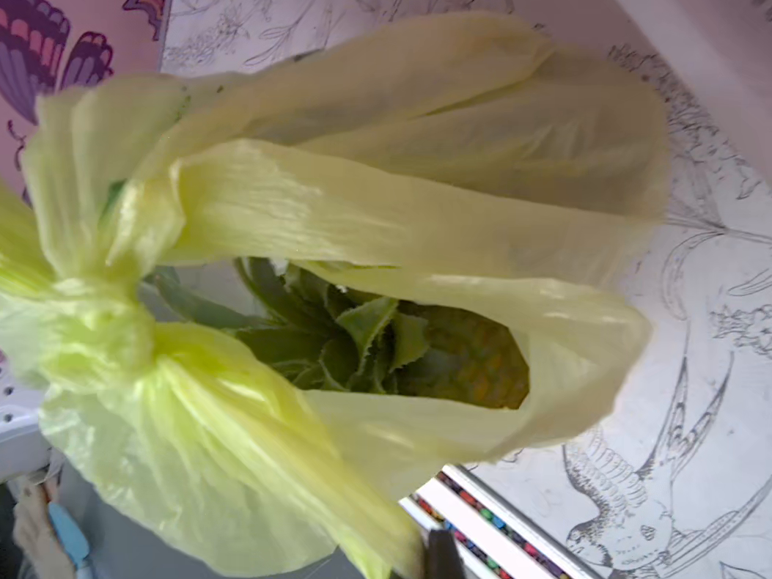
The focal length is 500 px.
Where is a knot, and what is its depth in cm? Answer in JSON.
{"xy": [97, 324], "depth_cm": 10.1}
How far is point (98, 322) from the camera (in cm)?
10.1
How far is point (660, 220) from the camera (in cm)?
28.0
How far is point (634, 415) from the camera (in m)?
0.301
